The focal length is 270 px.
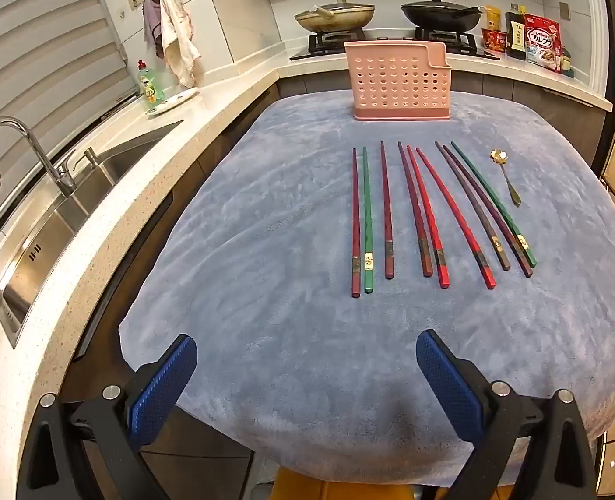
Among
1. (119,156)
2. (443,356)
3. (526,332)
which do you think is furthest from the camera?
(119,156)

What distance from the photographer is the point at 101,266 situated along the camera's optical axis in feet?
0.868

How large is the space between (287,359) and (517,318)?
7.95 inches

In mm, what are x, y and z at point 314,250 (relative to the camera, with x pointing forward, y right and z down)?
(268, 7, 0)

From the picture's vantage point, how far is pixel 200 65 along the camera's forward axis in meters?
0.744

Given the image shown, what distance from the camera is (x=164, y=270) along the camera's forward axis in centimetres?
29.0

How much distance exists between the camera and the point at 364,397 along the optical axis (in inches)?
6.74

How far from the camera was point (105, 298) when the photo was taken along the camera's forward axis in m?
0.270

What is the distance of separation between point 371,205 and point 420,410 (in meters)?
0.214

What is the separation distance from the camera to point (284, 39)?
108.7cm

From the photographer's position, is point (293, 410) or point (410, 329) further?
point (410, 329)

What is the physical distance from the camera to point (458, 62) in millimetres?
574

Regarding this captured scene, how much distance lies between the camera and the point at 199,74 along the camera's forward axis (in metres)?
0.769

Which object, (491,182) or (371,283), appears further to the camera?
(491,182)

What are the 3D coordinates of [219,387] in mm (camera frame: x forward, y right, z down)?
(194, -73, 113)

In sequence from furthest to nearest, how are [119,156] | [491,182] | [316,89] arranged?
1. [316,89]
2. [119,156]
3. [491,182]

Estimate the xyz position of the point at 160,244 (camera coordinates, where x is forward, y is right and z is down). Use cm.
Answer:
(37.1, -22.6, -1.0)

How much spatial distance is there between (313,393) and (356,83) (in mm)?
456

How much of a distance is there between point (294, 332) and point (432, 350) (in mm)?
139

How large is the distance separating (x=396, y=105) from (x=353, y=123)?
8.8 centimetres

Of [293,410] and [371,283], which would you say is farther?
[371,283]

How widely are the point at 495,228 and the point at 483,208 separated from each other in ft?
0.107

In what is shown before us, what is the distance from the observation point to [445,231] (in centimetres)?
25.1
